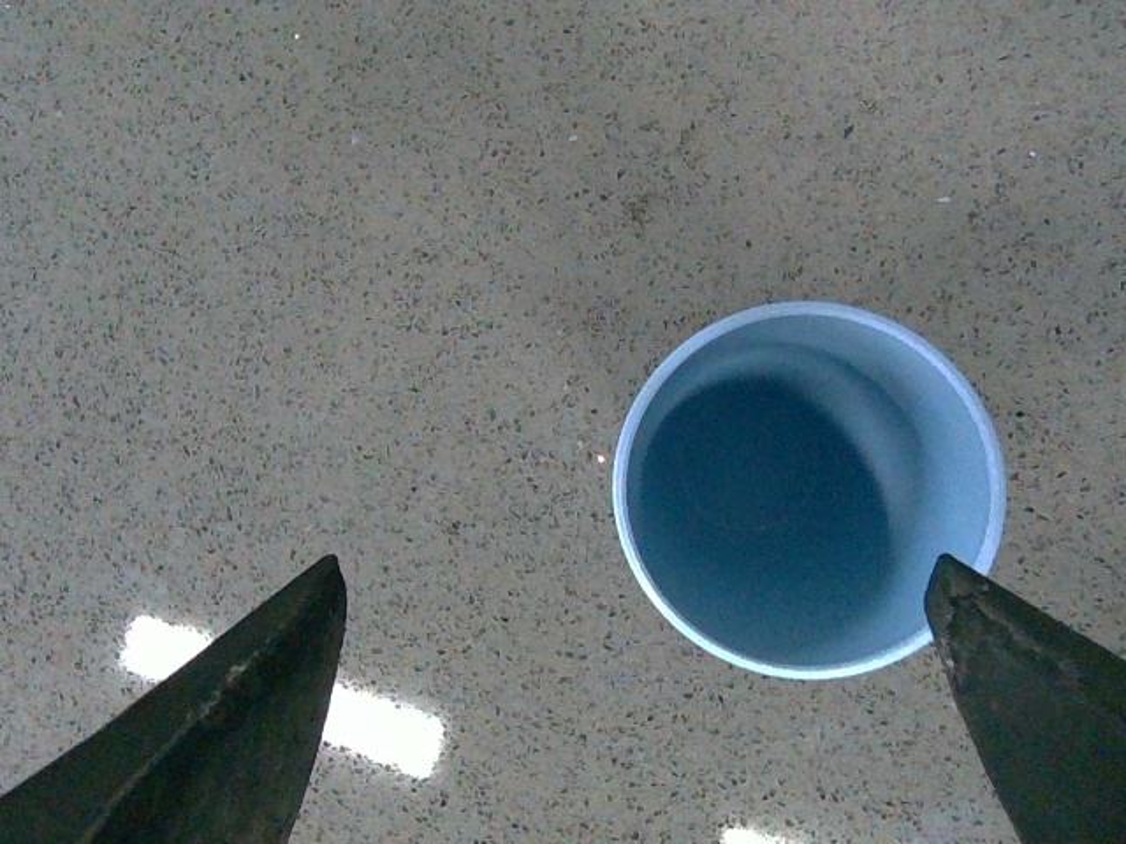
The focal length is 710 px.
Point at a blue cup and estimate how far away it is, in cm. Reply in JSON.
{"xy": [806, 452], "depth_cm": 23.8}
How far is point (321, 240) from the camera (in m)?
0.265
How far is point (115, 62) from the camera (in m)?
0.278
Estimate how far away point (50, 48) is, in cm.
28.2
